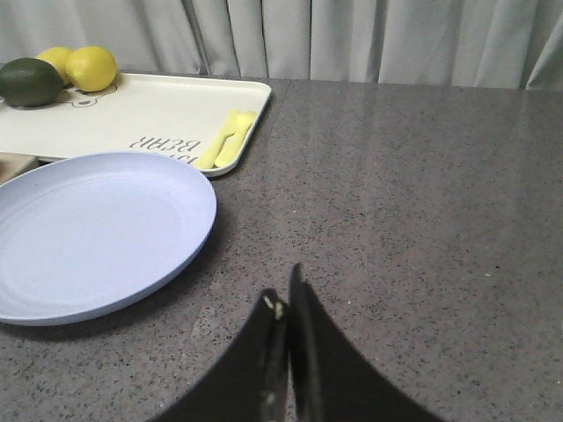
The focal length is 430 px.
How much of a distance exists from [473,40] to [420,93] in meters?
0.105

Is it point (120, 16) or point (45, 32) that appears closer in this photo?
point (120, 16)

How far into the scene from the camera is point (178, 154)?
52.4cm

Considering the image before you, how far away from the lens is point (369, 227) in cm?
41.4

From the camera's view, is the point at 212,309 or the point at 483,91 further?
the point at 483,91

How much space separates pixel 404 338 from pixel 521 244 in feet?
0.526

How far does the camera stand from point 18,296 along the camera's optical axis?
343 millimetres

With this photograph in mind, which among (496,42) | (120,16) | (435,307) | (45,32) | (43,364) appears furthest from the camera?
(45,32)

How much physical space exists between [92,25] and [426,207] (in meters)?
0.632

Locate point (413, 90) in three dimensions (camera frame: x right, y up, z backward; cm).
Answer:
(21.0, 17.1, -67.7)

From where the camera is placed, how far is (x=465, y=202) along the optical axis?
444mm

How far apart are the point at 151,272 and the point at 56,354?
0.291ft

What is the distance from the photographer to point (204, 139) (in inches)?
21.80

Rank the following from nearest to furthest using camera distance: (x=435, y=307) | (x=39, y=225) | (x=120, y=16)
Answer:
1. (x=435, y=307)
2. (x=39, y=225)
3. (x=120, y=16)

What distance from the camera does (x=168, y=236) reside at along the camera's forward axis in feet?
1.309

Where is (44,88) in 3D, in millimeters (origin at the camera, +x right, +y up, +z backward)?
(-329, 158, -614)

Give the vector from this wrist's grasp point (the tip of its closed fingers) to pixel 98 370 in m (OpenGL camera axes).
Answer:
(-0.125, -0.083, -0.180)

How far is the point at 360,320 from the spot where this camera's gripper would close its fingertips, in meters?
0.226

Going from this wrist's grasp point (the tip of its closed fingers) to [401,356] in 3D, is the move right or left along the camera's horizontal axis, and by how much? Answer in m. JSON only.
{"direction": "right", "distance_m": 0.082}

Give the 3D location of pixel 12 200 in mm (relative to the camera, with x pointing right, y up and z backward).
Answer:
(-257, 1, -422)

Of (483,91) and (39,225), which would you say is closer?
(39,225)

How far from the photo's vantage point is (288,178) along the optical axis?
0.483m

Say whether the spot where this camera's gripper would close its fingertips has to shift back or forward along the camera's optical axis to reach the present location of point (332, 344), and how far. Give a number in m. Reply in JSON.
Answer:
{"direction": "back", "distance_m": 0.033}

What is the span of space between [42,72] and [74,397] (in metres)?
0.488

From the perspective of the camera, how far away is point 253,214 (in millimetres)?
433

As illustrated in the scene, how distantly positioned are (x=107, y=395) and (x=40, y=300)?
0.106 meters

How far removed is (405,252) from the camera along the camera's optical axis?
386 mm
